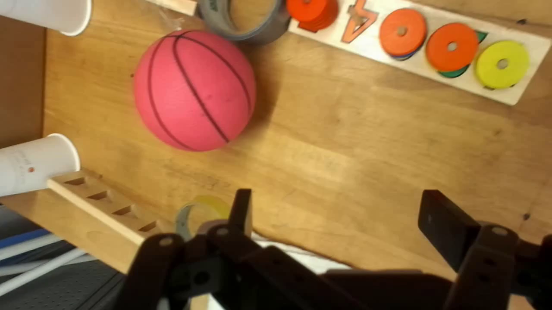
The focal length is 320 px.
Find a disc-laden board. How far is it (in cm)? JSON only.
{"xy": [351, 33], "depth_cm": 29.9}
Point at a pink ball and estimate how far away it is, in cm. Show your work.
Pixel: (194, 76)
Edges: (133, 90), (255, 90)
Size in the image = 255 − 133 = 122 px
Actual size ≈ 11.1 cm
Distance = focal length × actual size / size in the image = 320 × 11.1 / 122 = 29.1 cm
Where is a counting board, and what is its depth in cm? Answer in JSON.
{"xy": [365, 45], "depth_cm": 29.8}
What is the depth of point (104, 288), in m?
1.26
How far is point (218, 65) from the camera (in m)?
0.28
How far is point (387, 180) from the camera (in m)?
0.33
